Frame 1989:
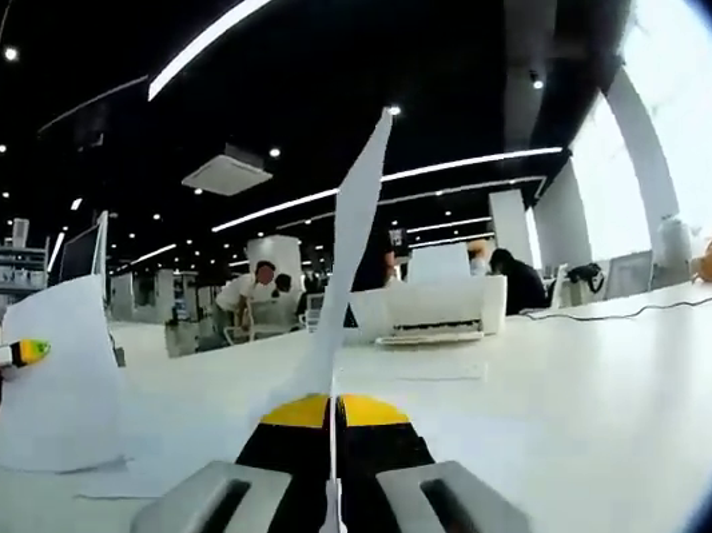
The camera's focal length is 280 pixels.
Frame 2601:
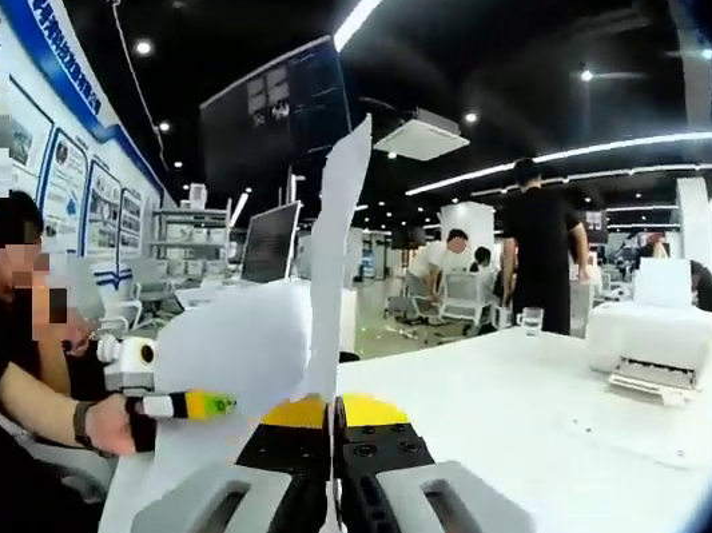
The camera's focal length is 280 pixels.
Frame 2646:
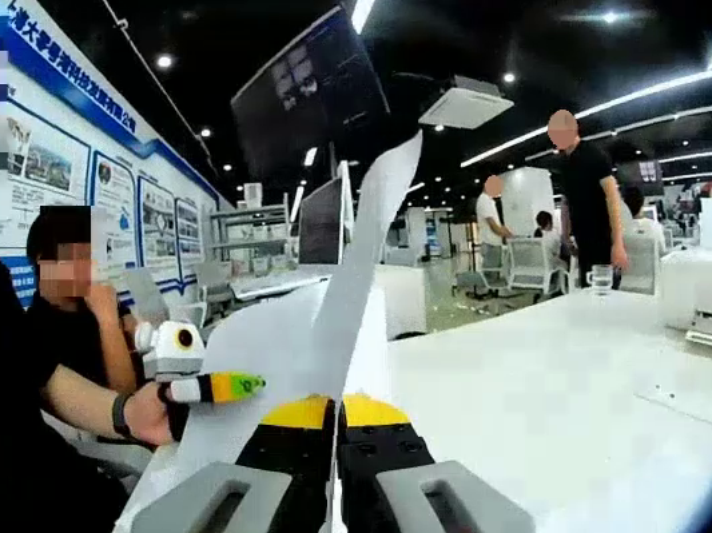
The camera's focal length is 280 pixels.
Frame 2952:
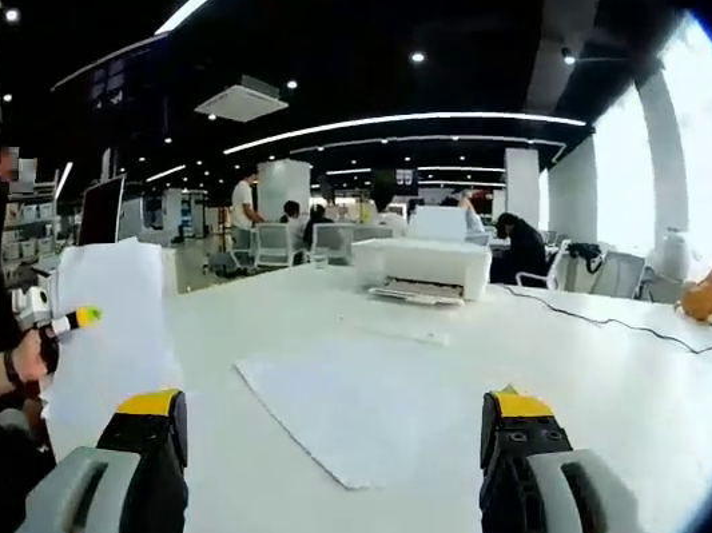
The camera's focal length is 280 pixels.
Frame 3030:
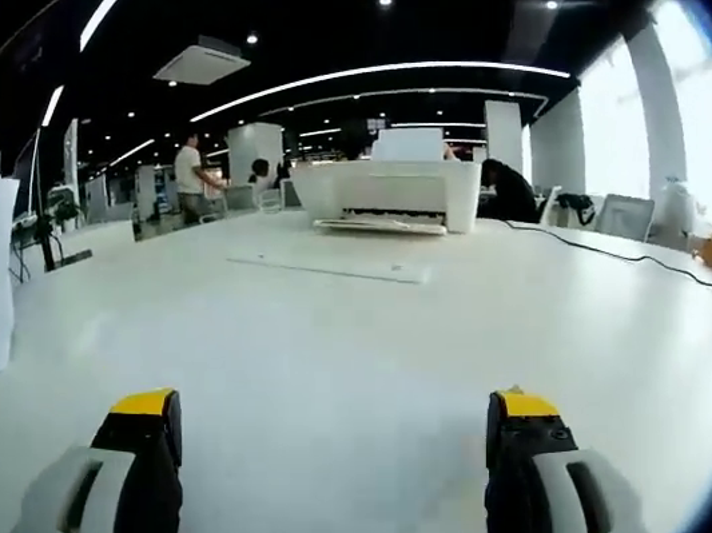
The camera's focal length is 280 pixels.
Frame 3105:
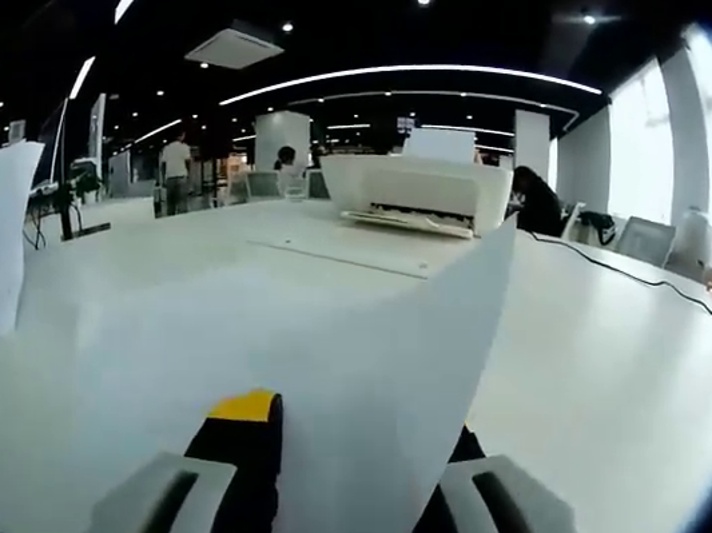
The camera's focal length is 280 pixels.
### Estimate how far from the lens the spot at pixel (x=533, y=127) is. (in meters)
4.01 m.

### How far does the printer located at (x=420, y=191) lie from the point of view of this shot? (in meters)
0.60 m.

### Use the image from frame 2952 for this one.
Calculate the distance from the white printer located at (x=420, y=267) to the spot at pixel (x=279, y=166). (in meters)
5.91 m.

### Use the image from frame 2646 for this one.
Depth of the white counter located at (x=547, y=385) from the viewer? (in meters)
0.30 m.

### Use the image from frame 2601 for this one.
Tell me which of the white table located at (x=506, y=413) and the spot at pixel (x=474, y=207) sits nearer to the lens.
The white table located at (x=506, y=413).

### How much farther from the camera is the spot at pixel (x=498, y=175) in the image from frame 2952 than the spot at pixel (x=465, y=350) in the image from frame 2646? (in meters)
4.57 m.

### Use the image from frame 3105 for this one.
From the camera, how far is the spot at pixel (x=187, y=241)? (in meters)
0.41 m.

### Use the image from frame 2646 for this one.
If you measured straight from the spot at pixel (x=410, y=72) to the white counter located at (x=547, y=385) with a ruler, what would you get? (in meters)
3.10 m.

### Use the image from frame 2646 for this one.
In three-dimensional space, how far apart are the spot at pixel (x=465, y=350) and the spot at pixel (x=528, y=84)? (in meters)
3.53 m.

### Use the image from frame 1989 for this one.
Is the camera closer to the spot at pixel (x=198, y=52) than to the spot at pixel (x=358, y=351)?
No.

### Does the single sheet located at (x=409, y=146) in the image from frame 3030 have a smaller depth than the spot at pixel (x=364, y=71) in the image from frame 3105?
Yes.

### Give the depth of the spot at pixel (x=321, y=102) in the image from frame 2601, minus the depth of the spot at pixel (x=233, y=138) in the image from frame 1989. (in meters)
-2.22 m.

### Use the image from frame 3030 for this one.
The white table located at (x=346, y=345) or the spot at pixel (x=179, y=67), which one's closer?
The white table located at (x=346, y=345).

